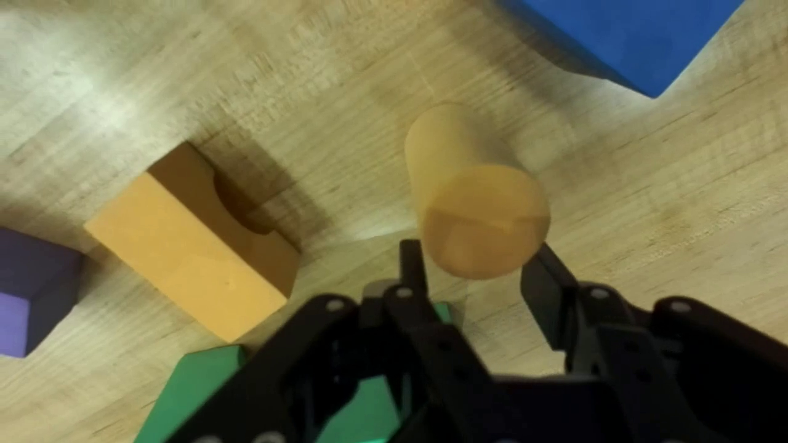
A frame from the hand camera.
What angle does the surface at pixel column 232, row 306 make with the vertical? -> 88 deg
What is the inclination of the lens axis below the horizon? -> 64 deg
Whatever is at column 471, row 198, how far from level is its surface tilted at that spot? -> 3 deg
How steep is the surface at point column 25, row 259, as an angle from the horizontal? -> 89 deg
